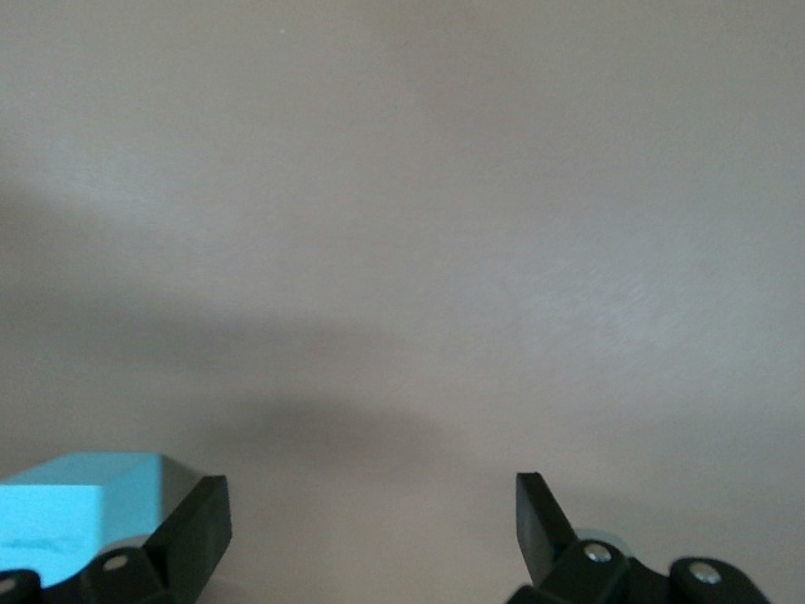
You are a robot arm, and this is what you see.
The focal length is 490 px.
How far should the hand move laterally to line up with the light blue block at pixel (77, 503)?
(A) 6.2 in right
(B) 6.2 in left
B
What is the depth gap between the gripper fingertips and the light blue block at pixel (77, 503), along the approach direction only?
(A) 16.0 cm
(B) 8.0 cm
B
